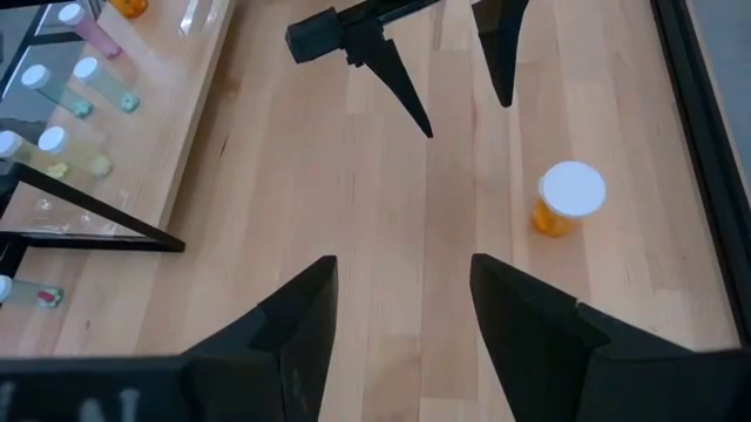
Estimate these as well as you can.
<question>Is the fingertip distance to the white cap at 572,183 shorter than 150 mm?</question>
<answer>No</answer>
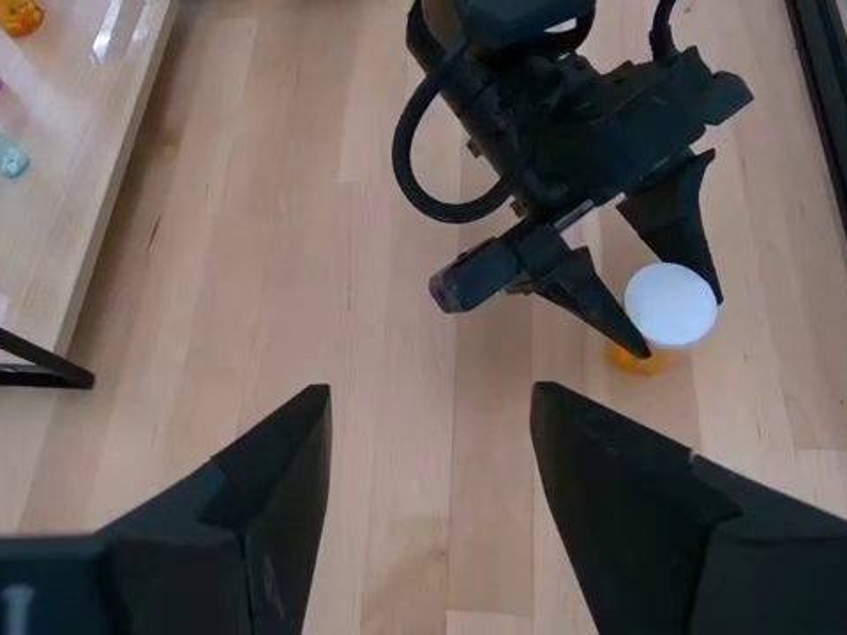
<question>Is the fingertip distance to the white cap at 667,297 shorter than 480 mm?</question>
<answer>Yes</answer>
